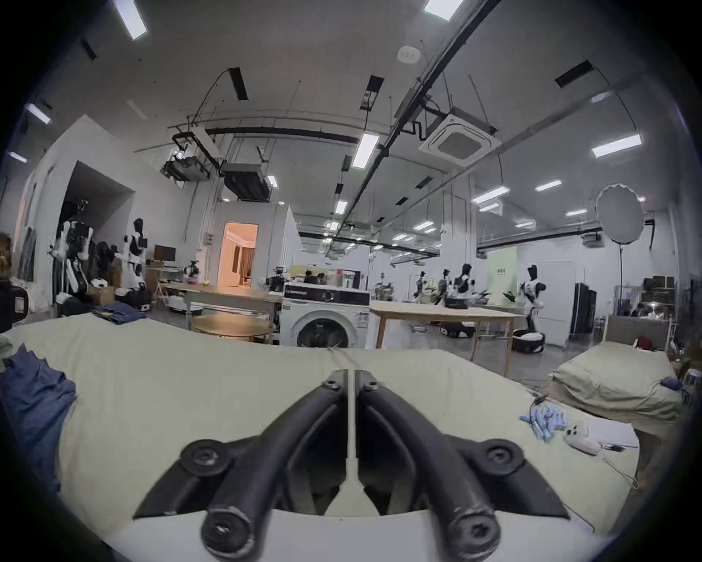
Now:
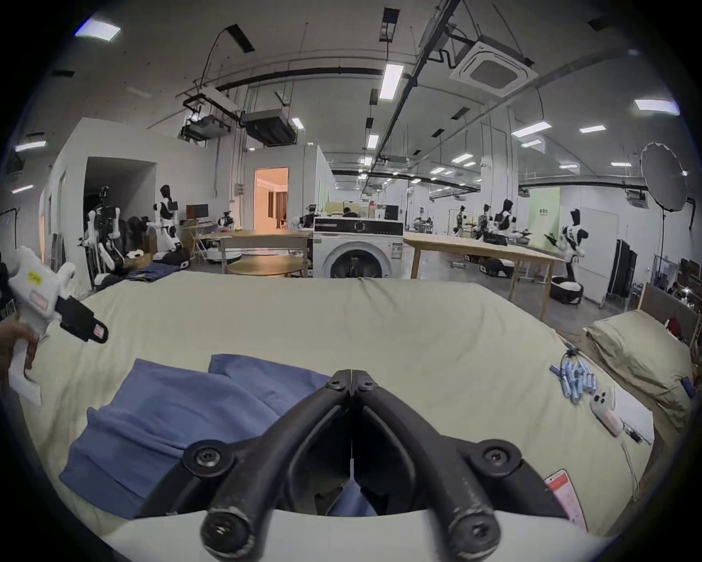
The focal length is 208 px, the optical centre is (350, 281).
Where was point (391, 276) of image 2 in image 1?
[357, 345]
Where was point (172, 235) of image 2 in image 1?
[137, 273]
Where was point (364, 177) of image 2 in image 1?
[329, 241]
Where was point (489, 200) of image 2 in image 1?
[448, 265]
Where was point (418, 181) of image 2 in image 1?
[380, 247]
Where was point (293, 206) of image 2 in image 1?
[258, 264]
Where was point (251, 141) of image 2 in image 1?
[227, 191]
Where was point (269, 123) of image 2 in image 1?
[247, 177]
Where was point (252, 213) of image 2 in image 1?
[217, 266]
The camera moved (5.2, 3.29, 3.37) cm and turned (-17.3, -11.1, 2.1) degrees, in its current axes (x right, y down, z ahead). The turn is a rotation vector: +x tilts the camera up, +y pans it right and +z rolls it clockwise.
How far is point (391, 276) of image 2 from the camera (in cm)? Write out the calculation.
In image 1: (357, 345)
Lens distortion: small
Corrected for the turn = (357, 345) rotated by (17.3, 11.1, -2.1) degrees = (398, 280)
Shift in x = 398 - 391 = 7 px, too small to triangulate
Depth by eye ≈ 138.8 cm
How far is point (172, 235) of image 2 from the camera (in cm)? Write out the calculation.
In image 1: (137, 273)
Lens distortion: too large to triangulate
Depth by eye ≈ 271.5 cm
